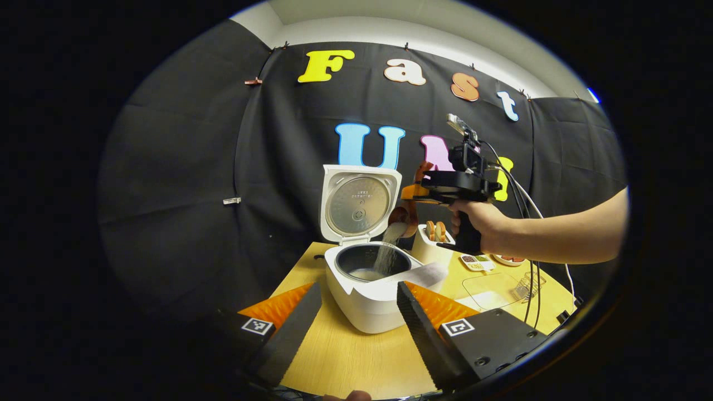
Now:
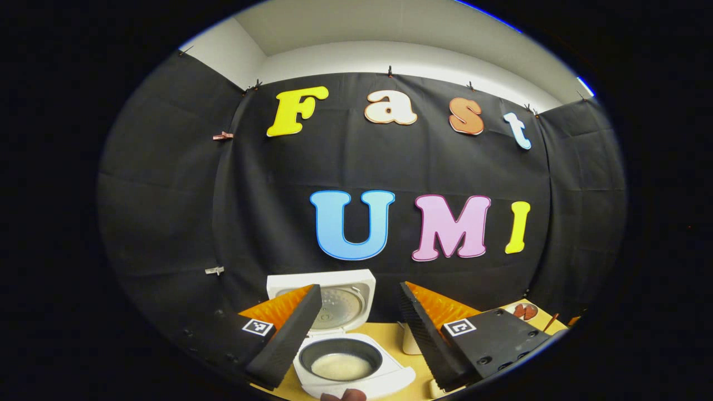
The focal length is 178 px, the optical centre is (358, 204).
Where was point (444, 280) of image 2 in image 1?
[441, 210]
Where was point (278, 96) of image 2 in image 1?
[308, 53]
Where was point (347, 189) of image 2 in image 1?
[367, 123]
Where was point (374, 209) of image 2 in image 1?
[388, 140]
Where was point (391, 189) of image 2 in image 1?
[402, 127]
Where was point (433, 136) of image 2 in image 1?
[437, 96]
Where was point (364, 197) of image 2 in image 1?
[381, 130]
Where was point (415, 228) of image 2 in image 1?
[420, 159]
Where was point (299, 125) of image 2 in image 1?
[329, 75]
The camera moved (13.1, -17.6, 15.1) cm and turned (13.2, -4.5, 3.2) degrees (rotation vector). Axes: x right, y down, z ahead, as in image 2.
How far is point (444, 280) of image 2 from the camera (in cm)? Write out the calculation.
Same point in image 1: (441, 210)
Lens distortion: too large to triangulate
Depth by eye ~ 63.5 cm
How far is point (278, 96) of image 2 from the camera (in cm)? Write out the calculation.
Same point in image 1: (308, 53)
Lens distortion: too large to triangulate
Depth by eye ~ 71.5 cm
